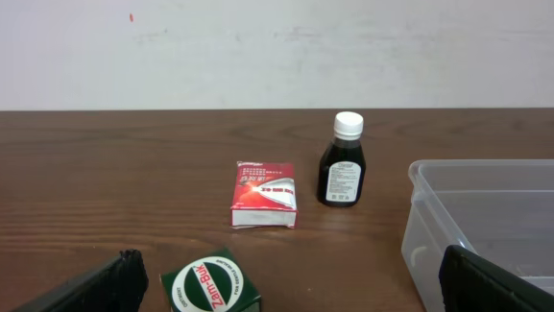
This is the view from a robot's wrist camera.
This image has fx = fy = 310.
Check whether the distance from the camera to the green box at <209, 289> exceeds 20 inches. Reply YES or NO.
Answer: NO
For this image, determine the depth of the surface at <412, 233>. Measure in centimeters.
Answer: About 28.2 centimeters
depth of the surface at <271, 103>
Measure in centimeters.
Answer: About 60.6 centimeters
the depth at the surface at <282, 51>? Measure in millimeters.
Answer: About 556 millimeters
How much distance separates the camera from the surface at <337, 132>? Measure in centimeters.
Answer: About 32.9 centimeters
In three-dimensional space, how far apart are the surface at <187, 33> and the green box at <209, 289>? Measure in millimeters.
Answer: About 435 millimeters
